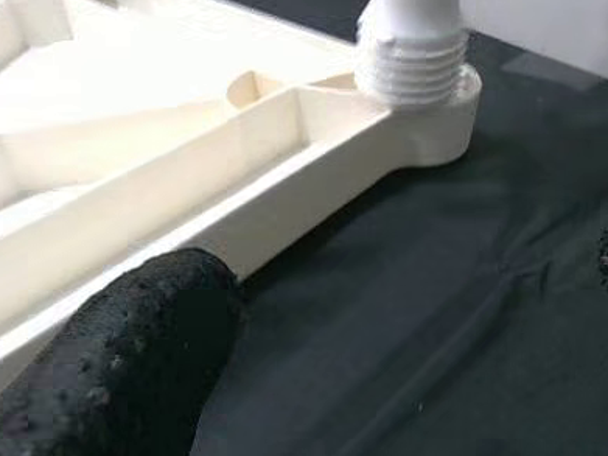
Where along the depth axis is the spot at pixel column 44, row 268, counting from the camera, in cm? -> 23.4
Which is closer: the spot at pixel column 184, row 304, the spot at pixel column 19, row 347? -> spot at pixel column 184, row 304
Give me the depth of the spot at pixel column 590, row 420. (Unit: cm) -> 18.7
Now find how far the spot at pixel column 590, row 420 is from the spot at pixel column 44, row 268. (Unit: cm) -> 18.8
